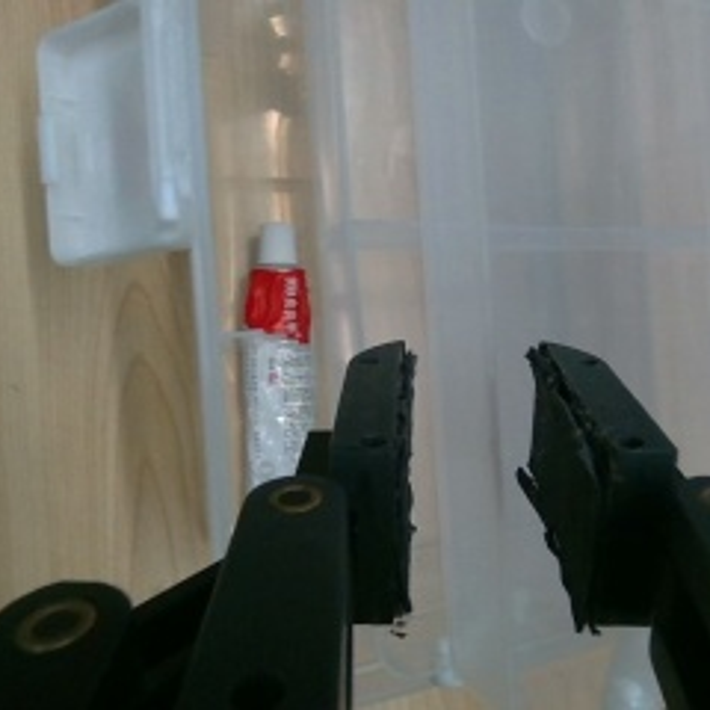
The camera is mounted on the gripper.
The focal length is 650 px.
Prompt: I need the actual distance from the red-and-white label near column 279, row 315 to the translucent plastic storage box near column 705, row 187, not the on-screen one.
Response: ~19.8 centimeters

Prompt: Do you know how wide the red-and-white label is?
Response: It measures about 2.3 centimeters.

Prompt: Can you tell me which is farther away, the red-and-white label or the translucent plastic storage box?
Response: The more distant is the translucent plastic storage box.

